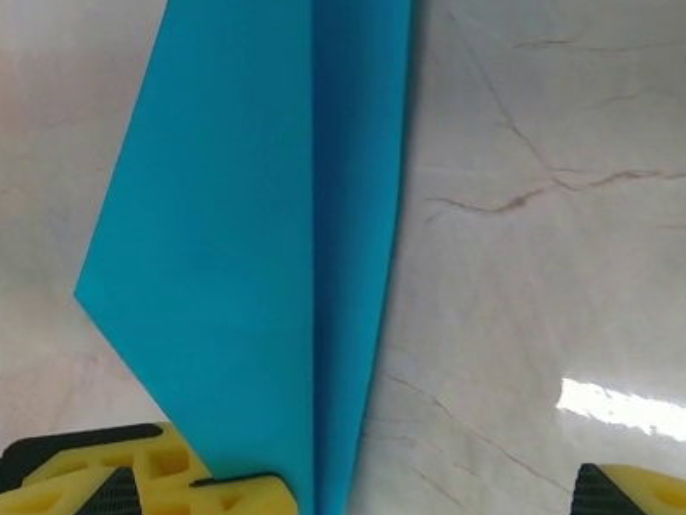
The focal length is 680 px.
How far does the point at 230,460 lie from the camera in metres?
0.167

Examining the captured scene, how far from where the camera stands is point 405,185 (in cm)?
15.9

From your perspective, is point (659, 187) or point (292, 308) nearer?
point (659, 187)

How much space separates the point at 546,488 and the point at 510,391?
23 millimetres

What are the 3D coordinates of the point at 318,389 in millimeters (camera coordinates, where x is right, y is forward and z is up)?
(-7, 188, -36)

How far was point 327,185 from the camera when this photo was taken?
17.5 centimetres

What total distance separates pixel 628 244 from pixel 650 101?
2.6cm

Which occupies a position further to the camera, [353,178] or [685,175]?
[353,178]

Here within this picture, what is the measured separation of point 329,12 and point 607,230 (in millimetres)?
83

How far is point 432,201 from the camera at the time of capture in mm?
154

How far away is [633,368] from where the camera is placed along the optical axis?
12.9 cm

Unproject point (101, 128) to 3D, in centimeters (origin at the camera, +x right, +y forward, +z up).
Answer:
(-9.4, 26.3, 5.0)

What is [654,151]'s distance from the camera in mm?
117

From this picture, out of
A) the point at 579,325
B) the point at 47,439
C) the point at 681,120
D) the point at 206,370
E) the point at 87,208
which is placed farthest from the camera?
the point at 87,208

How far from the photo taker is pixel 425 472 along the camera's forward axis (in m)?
0.177

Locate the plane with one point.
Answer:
(265,208)

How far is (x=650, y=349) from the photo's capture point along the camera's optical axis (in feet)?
0.412

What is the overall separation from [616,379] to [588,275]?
2.1 cm
